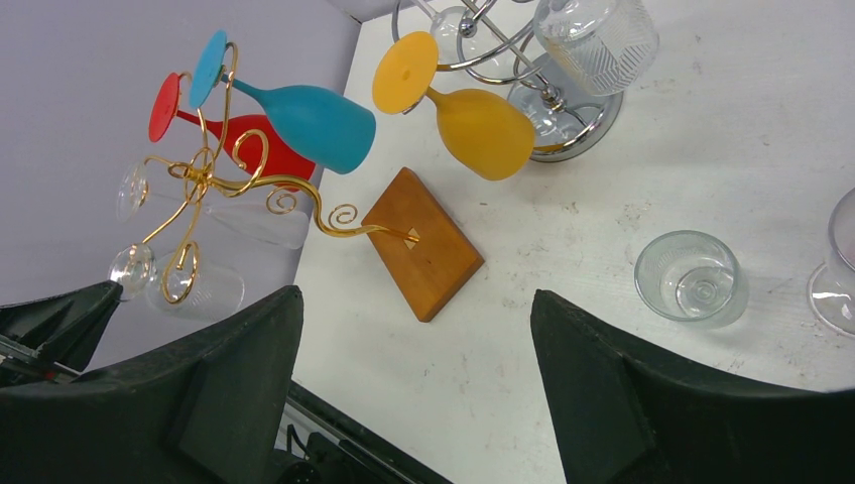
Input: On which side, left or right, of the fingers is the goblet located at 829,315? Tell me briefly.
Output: The answer is right.
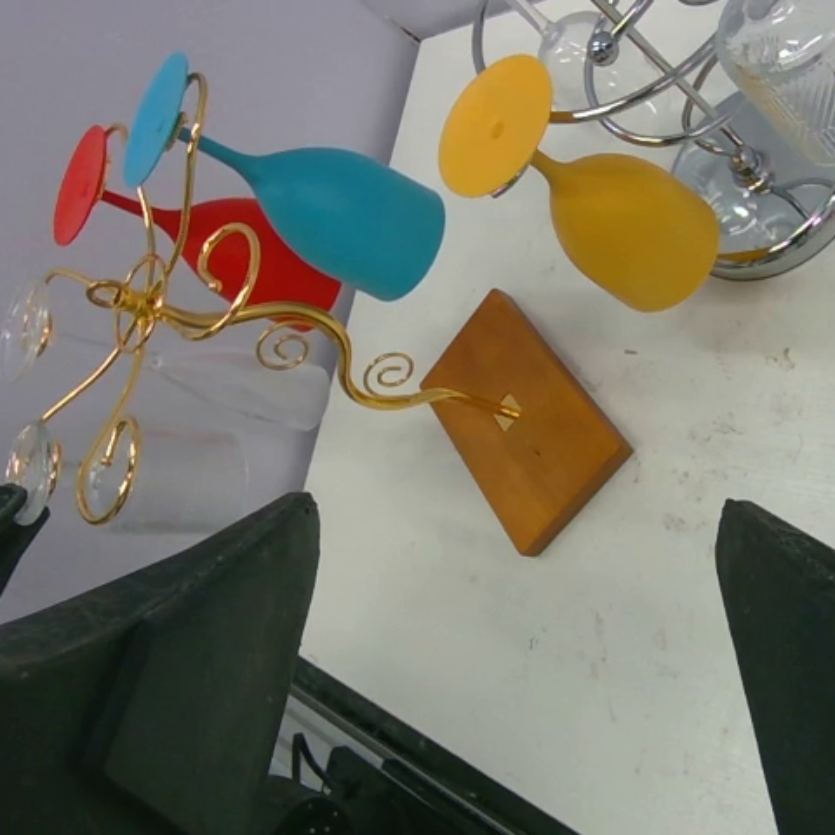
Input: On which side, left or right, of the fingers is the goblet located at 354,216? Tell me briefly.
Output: The answer is left.
